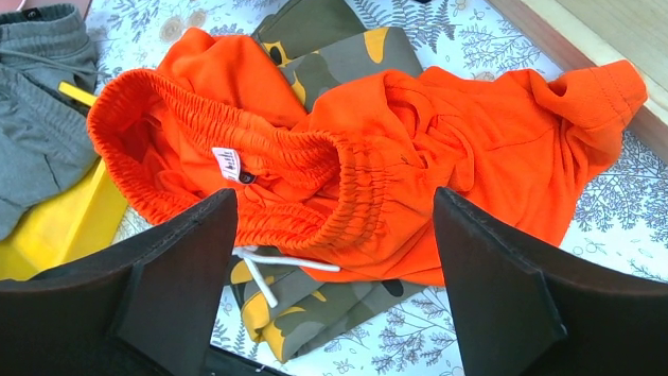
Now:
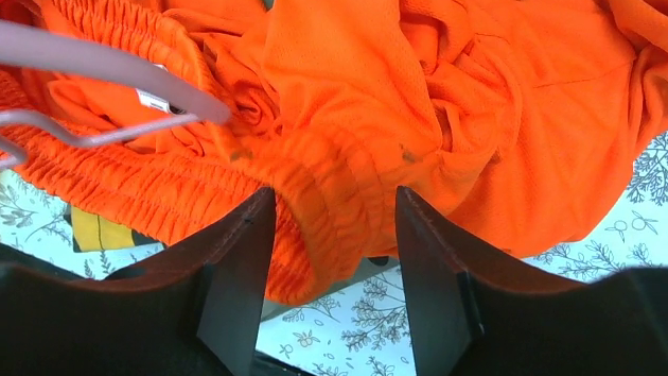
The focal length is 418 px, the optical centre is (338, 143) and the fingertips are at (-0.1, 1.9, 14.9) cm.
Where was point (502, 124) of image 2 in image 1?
[462, 170]
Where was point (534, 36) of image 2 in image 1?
[486, 115]
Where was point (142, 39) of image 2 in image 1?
[229, 127]
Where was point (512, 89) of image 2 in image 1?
[466, 148]
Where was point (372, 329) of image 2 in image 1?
[396, 353]
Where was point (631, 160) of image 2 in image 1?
[574, 198]
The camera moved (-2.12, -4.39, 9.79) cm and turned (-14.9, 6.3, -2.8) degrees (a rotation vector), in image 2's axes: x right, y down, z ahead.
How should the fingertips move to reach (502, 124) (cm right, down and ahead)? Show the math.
Same point in image 1: (462, 170)
Lens distortion: small
With the camera's turn undone = (462, 170) rotated by (14.9, -6.3, 2.8) degrees = (416, 66)
Parallax in x = 416 - 502 = -86 px
Pixels from centre = 416 - 338 = 78 px
Depth = (focal length * move right - pixels from centre * move ahead) / parallax = (418 * (-2.12) - 78 * 9.79) / (-86) = (-886.16 - 763.62) / (-86) = -1649.78 / (-86) = 19.2 cm
Right of the camera = (x - centre x) * depth / focal length = (502 - 338) * 19.2 / 418 = 7.5 cm
Down from the camera = (y - centre y) * depth / focal length = (124 - 143) * 19.2 / 418 = -0.9 cm
Offset = (right, down, depth) - fingertips = (7.5, -0.9, 19.2) - (-0.1, 1.9, 14.9) = (7.6, -2.8, 4.3) cm
Between the fingers? no
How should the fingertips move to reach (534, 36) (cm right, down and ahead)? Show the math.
Same point in image 1: (486, 115)
Lens distortion: small
With the camera's turn undone = (486, 115) rotated by (14.9, -6.3, 2.8) degrees = (446, 11)
Parallax in x = 446 - 534 = -88 px
Pixels from centre = 446 - 338 = 108 px
Depth = (focal length * move right - pixels from centre * move ahead) / parallax = (418 * (-2.12) - 108 * 9.79) / (-88) = (-886.16 - 1057.32) / (-88) = -1943.48 / (-88) = 22.1 cm
Right of the camera = (x - centre x) * depth / focal length = (534 - 338) * 22.1 / 418 = 10.4 cm
Down from the camera = (y - centre y) * depth / focal length = (36 - 143) * 22.1 / 418 = -5.7 cm
Offset = (right, down, depth) - fingertips = (10.4, -5.7, 22.1) - (-0.1, 1.9, 14.9) = (10.5, -7.6, 7.2) cm
Between the fingers? no
